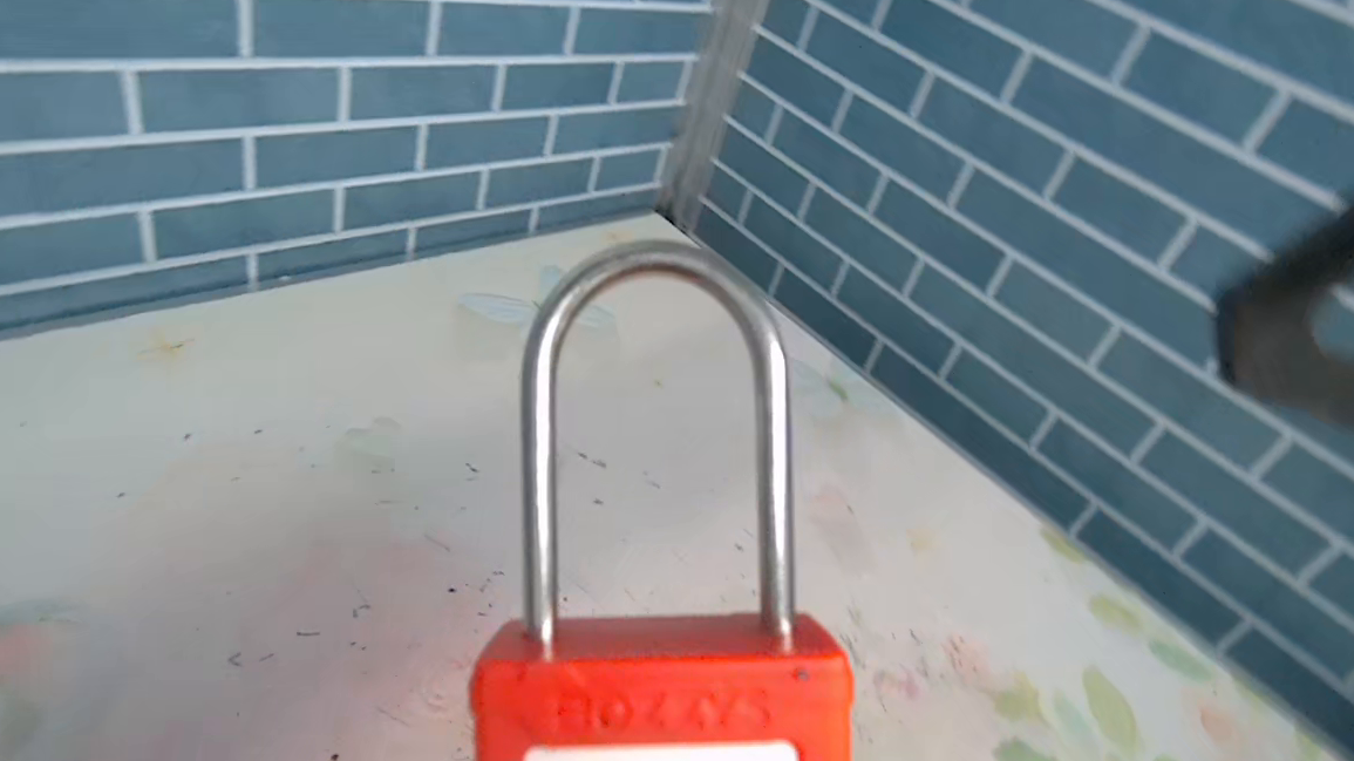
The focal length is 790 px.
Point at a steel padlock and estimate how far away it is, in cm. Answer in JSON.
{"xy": [662, 734], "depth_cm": 7.8}
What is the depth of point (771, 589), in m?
0.092
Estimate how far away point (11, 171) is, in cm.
42.6
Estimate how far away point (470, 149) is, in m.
0.627
